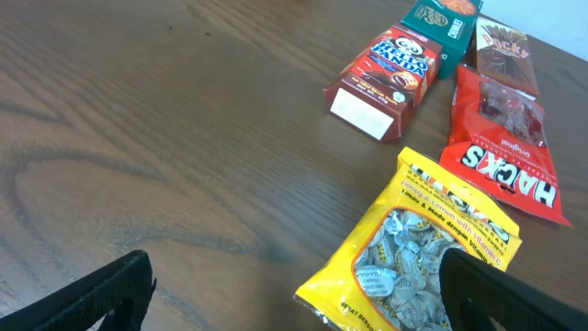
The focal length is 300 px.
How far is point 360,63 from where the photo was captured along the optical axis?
27.6 cm

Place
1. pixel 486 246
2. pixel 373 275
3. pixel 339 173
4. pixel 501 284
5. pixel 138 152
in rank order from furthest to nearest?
1. pixel 339 173
2. pixel 138 152
3. pixel 486 246
4. pixel 373 275
5. pixel 501 284

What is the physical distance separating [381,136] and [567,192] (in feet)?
0.644

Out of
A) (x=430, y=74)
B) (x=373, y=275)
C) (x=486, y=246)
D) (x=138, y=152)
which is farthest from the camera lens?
(x=430, y=74)

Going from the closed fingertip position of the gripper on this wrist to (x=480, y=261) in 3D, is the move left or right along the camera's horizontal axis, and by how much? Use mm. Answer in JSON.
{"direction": "right", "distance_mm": 53}

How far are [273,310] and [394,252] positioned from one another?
81 millimetres

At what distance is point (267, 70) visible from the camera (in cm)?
30.0

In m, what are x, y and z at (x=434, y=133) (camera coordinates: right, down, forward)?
(0.143, -0.030, 0.297)

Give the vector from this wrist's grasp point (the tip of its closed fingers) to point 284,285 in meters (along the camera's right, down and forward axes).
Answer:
(-0.004, 0.043, 0.096)

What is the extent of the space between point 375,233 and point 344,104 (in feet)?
0.431

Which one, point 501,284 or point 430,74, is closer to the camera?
point 501,284

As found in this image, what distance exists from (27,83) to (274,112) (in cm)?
19.8

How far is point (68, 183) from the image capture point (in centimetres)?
19.8

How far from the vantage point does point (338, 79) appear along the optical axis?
0.266 metres

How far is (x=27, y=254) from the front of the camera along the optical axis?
17.1cm

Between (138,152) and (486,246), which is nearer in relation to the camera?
(486,246)

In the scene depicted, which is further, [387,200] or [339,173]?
[339,173]

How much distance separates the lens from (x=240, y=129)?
252mm

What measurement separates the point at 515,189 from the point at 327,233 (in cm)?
18.0

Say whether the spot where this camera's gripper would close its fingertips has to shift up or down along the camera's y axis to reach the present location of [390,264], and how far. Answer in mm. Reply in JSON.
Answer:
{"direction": "down", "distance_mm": 22}

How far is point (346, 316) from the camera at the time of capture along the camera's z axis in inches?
6.04

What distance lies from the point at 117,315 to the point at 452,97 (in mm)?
362

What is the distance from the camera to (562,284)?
0.759 ft

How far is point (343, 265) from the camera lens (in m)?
0.167

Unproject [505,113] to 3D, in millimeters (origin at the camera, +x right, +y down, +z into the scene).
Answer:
(218, -51, 300)

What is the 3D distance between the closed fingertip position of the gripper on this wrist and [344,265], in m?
0.081

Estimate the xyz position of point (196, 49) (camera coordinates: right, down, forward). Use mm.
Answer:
(-95, -114, 296)
